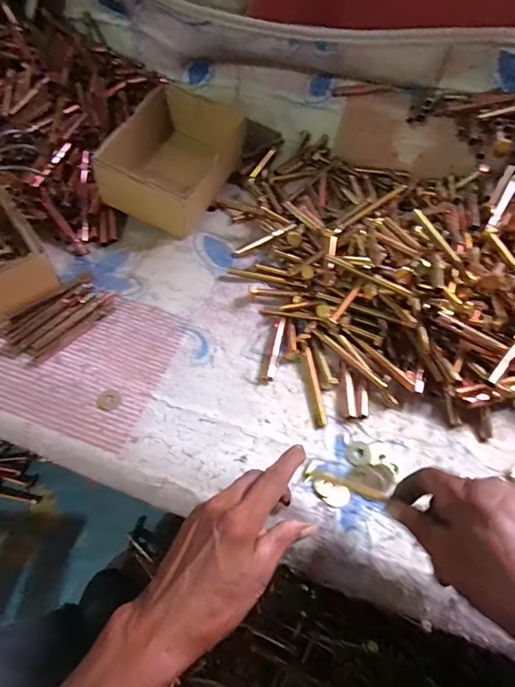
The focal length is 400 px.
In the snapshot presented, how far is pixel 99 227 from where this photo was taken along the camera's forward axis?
0.547 meters

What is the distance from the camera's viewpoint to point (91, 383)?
1.386ft

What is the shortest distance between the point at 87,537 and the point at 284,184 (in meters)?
0.736

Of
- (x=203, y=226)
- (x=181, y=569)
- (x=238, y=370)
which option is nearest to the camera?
(x=181, y=569)

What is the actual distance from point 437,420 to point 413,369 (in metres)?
0.059

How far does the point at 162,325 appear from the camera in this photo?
474 mm

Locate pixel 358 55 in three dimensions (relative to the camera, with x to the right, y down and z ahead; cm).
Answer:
(13.4, -38.3, 53.7)

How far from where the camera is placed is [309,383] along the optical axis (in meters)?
0.435

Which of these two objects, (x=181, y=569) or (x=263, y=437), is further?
(x=263, y=437)

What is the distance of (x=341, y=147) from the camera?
654 millimetres

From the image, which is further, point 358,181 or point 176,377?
point 358,181

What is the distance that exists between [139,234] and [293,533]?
1.413 ft

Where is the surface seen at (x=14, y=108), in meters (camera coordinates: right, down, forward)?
(-0.353, -0.343, 0.588)

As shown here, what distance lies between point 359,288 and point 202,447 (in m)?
0.238

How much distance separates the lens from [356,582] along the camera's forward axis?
34.0cm

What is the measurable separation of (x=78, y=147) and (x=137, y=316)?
28.4cm

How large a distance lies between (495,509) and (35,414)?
1.321ft

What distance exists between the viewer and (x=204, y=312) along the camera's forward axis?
1.604ft

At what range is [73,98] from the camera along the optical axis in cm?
58.6

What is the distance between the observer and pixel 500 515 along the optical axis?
0.795 feet

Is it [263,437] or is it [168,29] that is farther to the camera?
[168,29]

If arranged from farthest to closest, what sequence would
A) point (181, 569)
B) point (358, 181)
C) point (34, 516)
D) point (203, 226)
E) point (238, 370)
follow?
point (34, 516), point (358, 181), point (203, 226), point (238, 370), point (181, 569)

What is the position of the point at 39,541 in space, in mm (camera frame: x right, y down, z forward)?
(-419, 382, 778)
